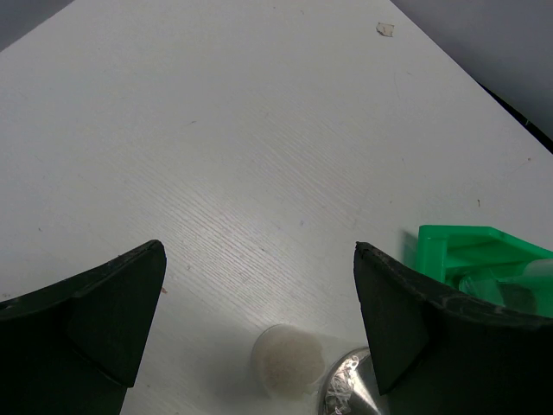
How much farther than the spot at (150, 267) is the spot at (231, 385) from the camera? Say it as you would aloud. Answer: seventeen centimetres
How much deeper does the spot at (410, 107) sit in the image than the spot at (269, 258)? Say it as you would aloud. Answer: ten centimetres
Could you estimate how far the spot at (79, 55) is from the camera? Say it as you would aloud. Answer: thirty-three centimetres
